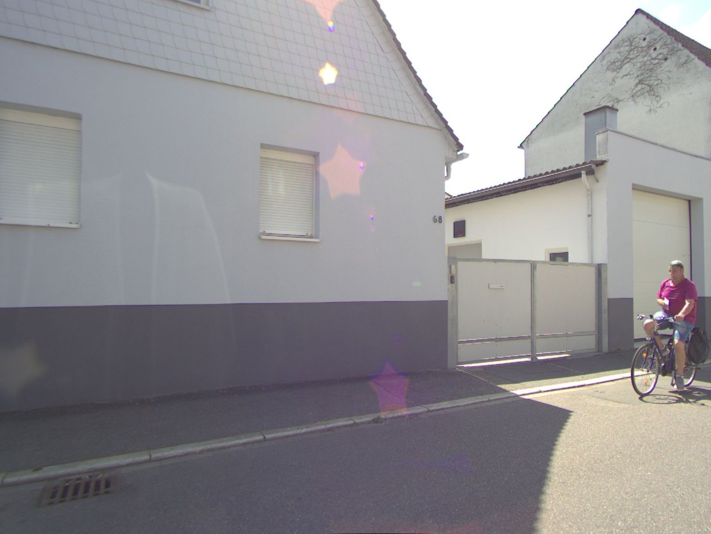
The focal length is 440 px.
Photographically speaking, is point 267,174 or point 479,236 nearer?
point 267,174

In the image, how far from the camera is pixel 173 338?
570 cm

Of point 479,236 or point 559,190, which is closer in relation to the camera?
point 559,190

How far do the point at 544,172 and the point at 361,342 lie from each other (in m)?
6.49

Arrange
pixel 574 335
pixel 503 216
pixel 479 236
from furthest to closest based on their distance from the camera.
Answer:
pixel 479 236, pixel 503 216, pixel 574 335

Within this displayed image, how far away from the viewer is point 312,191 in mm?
6719

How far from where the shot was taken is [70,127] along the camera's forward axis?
551cm

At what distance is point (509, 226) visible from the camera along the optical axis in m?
11.9

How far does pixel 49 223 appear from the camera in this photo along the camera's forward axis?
5.16 m

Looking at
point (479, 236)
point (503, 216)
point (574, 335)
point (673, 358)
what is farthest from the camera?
point (479, 236)

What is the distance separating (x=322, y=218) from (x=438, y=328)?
8.88 ft

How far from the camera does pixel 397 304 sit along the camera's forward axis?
710 cm

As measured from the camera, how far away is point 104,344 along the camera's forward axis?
5.33 metres

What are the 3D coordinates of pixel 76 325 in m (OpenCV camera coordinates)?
(-3.17, 0.64, 5.20)

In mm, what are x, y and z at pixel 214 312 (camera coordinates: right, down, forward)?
(-1824, 566, 5840)

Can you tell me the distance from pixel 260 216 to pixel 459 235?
867cm

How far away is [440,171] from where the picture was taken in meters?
7.59

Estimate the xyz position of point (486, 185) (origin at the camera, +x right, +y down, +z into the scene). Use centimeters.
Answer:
(372, -221, 1214)

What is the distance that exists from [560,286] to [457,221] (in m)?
5.18

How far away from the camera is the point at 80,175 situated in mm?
5311

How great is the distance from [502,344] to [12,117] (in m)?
7.92

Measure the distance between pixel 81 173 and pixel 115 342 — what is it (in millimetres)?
1944

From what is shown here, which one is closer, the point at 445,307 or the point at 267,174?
the point at 267,174
